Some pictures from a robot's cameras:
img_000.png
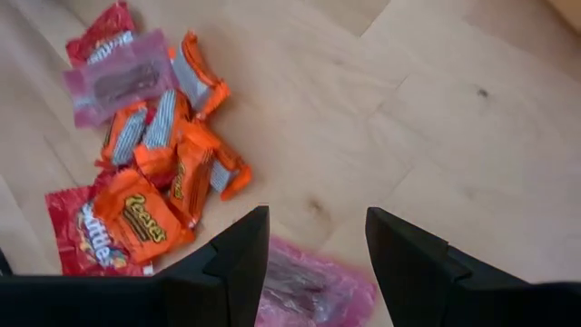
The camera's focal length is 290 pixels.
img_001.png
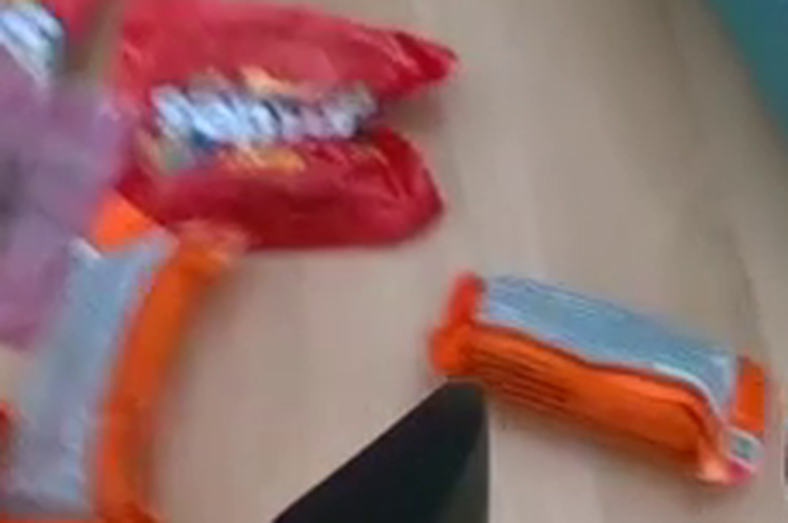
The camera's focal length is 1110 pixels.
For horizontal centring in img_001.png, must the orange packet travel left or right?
Left.
